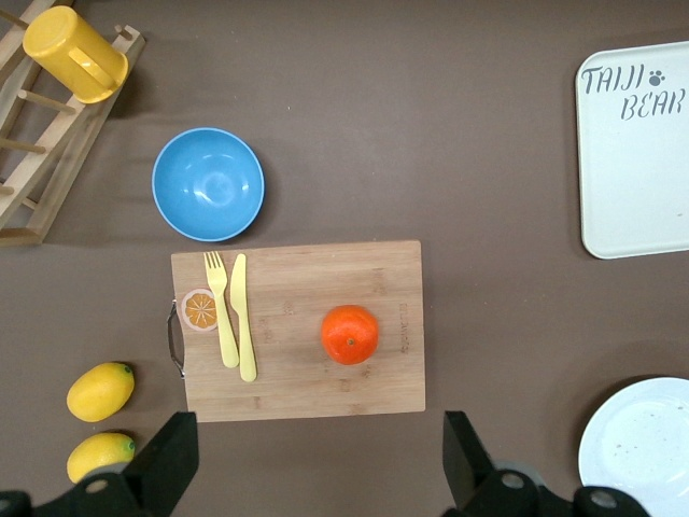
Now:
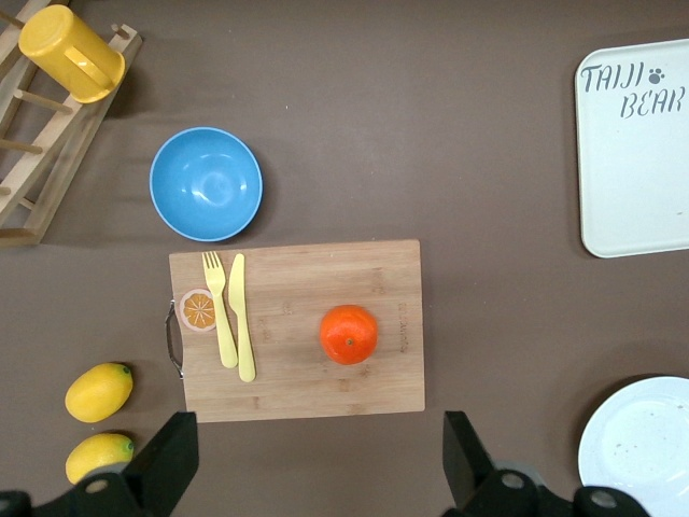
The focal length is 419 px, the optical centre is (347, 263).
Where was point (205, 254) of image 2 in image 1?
[206, 254]
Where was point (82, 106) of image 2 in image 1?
[85, 106]
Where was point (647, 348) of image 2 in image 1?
[647, 349]
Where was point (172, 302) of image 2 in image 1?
[174, 301]
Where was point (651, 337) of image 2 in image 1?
[652, 338]
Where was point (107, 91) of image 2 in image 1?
[110, 91]
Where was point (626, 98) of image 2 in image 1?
[626, 100]
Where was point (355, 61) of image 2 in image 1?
[357, 63]
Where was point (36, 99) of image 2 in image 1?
[39, 99]
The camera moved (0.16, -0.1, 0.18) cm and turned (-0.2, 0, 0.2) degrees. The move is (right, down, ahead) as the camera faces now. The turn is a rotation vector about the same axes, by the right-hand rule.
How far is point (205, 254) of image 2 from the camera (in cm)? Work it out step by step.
Match in image 1: (206, 254)
Lens distortion: small
With the camera's turn undone = (206, 254) rotated by (0.2, 0, -0.2) degrees = (206, 253)
Disparity in x = 206 - 205 = 1 px, too small to triangulate
Depth ≈ 53.9 cm
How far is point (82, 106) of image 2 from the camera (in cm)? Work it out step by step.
Match in image 1: (85, 106)
Lens distortion: small
With the camera's turn undone = (85, 106) rotated by (0.2, 0, -0.2) degrees = (84, 105)
Disparity in x = 84 - 82 = 2 px, too small to triangulate
Depth ≈ 48.1 cm
